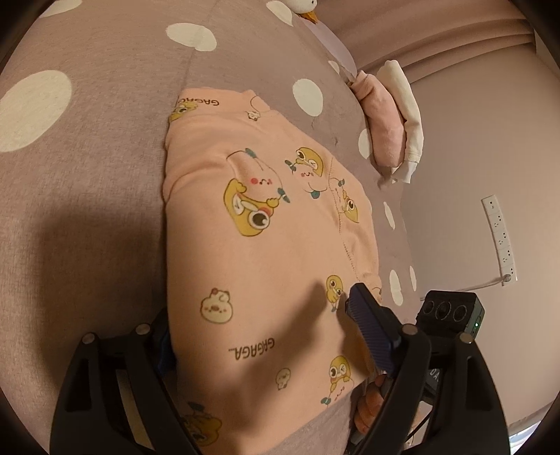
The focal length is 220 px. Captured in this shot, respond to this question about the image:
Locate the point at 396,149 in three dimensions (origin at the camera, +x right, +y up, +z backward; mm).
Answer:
(253, 172, -399)

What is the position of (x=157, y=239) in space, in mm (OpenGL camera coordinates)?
(-62, -5, -95)

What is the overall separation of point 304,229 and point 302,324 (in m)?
0.060

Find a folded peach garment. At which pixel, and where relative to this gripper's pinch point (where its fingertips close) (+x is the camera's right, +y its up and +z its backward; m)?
[265,228], offset (-0.008, 0.035, 0.016)

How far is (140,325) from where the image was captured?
2.85 inches

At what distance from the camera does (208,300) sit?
8.4 centimetres

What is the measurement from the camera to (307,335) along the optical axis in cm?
12.0

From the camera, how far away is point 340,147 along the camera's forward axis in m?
0.325

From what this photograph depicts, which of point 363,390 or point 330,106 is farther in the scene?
point 330,106

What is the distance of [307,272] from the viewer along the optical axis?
0.429ft

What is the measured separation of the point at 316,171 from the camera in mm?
179

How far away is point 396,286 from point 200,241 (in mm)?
371

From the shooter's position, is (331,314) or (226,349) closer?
(226,349)

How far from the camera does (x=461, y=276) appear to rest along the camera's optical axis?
69.3 centimetres

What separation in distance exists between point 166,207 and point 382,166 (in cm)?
48.7

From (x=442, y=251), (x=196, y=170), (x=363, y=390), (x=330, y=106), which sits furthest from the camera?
(x=442, y=251)

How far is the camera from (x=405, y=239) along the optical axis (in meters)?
0.540

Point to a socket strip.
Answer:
(499, 237)

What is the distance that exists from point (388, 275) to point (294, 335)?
0.278 metres

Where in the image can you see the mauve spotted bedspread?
(87,139)
